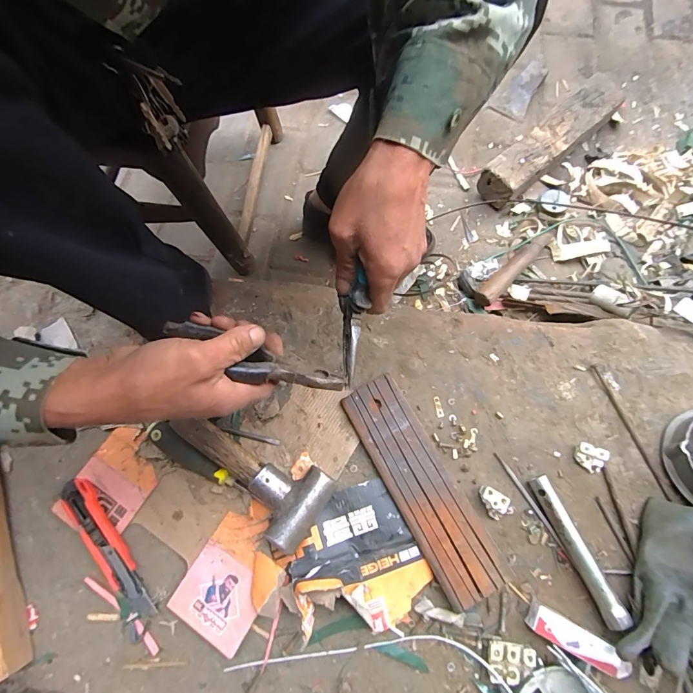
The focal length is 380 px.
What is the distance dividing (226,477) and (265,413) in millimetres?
87

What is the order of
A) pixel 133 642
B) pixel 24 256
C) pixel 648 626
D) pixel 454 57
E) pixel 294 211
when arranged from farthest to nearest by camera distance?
pixel 294 211, pixel 133 642, pixel 648 626, pixel 454 57, pixel 24 256

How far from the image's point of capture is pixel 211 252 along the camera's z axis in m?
0.77

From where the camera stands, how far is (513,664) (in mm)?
380

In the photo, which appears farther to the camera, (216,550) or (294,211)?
(294,211)

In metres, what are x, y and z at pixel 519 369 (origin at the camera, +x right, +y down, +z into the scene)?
(0.233, 0.031, 0.510)

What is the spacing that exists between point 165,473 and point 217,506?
7.9 centimetres

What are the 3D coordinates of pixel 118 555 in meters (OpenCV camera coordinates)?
(-0.262, 0.240, 0.433)

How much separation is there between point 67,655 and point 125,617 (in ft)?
0.24

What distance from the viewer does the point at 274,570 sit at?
16.43 inches

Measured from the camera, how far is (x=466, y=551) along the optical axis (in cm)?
41.3

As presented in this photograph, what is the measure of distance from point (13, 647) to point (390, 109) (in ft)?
2.11

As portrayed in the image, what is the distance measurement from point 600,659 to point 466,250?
2.067ft

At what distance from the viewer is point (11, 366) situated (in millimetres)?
249

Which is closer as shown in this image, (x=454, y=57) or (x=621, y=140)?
(x=454, y=57)

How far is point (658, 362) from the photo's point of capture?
49.7 cm

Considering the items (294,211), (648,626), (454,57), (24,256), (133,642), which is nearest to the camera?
(24,256)

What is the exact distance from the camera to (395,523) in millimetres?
438

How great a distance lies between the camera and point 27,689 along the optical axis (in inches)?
15.69

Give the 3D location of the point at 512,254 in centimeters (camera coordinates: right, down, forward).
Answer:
(32.6, -18.1, 74.1)

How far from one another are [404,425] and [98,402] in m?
0.33

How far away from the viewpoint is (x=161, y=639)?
16.39 inches

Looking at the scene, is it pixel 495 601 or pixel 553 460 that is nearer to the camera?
pixel 495 601
